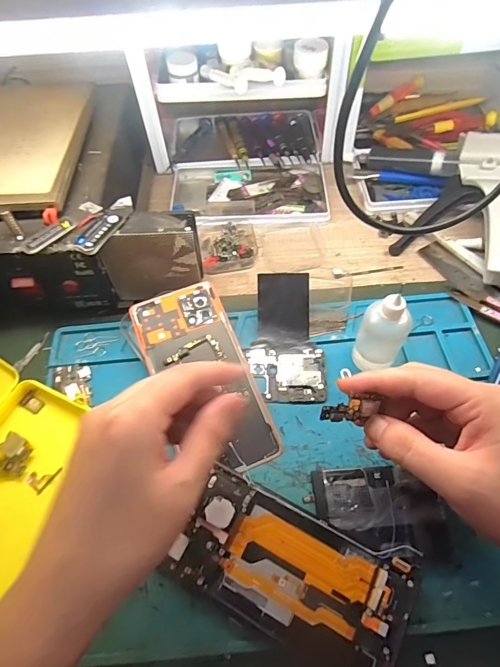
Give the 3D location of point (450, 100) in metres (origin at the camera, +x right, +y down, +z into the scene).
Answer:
(0.254, -0.295, 0.505)

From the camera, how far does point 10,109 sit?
1.260 ft

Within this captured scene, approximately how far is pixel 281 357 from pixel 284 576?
0.527 feet

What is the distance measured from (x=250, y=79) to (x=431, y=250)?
24.6cm

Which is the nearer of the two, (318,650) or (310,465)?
(318,650)

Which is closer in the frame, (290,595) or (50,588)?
(50,588)

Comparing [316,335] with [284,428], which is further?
[316,335]

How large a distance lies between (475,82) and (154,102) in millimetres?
400

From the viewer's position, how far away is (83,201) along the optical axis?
0.34 metres

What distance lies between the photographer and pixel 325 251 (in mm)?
415

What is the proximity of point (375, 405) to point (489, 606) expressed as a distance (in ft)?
0.46

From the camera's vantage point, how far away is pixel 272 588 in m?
0.25

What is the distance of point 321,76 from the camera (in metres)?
0.41

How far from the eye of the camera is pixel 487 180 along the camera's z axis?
1.243 ft

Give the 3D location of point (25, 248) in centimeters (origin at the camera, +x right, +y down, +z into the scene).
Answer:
(-17.0, -6.4, 30.2)

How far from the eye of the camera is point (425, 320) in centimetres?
35.9

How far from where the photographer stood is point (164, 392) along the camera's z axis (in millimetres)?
202

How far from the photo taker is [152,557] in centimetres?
18.6

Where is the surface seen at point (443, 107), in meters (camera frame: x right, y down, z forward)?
(0.237, -0.277, 0.488)

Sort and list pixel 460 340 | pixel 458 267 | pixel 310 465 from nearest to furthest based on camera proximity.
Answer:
pixel 310 465 → pixel 460 340 → pixel 458 267

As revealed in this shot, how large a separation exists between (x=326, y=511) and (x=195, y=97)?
40.8cm

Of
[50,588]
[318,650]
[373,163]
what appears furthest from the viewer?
[373,163]

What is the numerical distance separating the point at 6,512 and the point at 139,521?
165 mm
